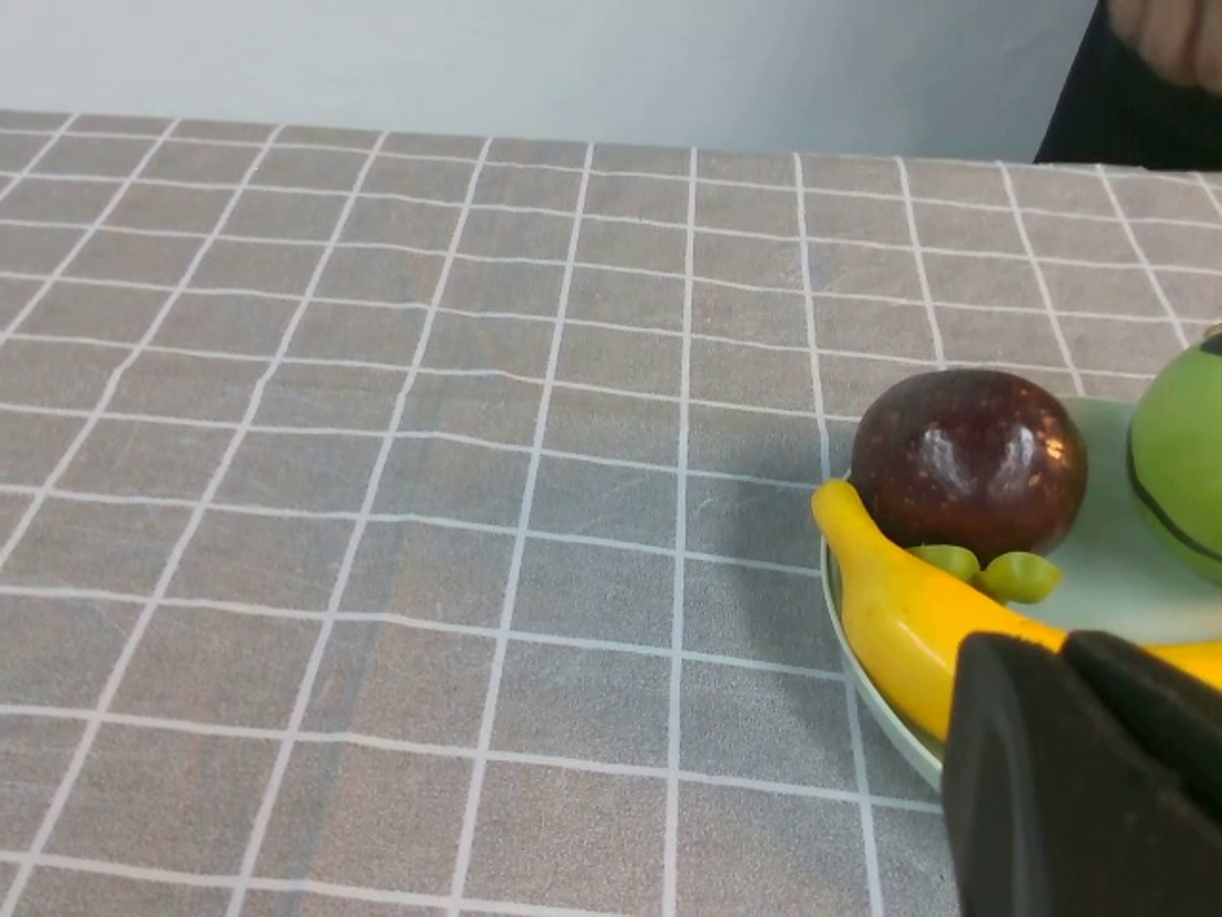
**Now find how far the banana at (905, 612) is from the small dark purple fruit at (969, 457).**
0.050m

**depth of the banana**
0.285m

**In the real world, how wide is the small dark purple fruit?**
0.062m

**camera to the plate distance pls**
0.345m

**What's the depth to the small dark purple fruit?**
0.307m

